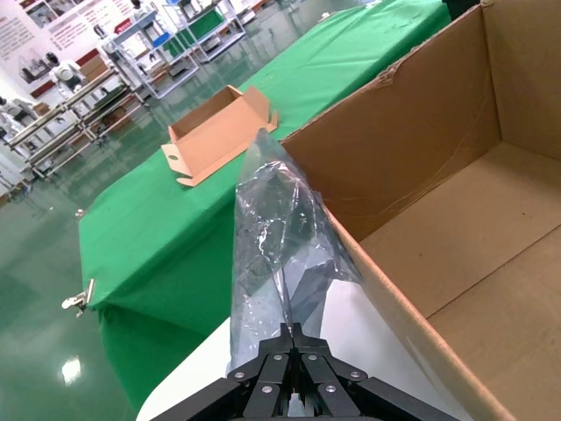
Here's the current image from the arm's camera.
When you look at this photo, can you tell me which of the two, the point at (270, 43) or the point at (477, 171), is positioned farther away from the camera that took it? Use a full sentence. Comparing the point at (270, 43) with the point at (477, 171), the object at greater depth is the point at (270, 43).
farther from camera: the point at (177, 321) or the point at (225, 26)? Use a full sentence. Comparing the point at (225, 26) and the point at (177, 321), the more distant object is the point at (225, 26).
At what distance from the camera does the point at (501, 311) appear? Use a full sentence. The point at (501, 311) lies at roughly 10.6 inches from the camera.
How far does the point at (92, 105) lie from the point of view of this shot? Use a full sentence. From the viewpoint of this photo, the point at (92, 105) is 241.6 inches away.
What's the depth of the point at (247, 101) in this frame? Use a full sentence. The point at (247, 101) lies at roughly 36.7 inches from the camera.
Please compute the straight-line distance between the point at (247, 101) and the point at (477, 171). Use a full sentence. The distance separating the point at (247, 101) and the point at (477, 171) is roughly 26.7 inches.
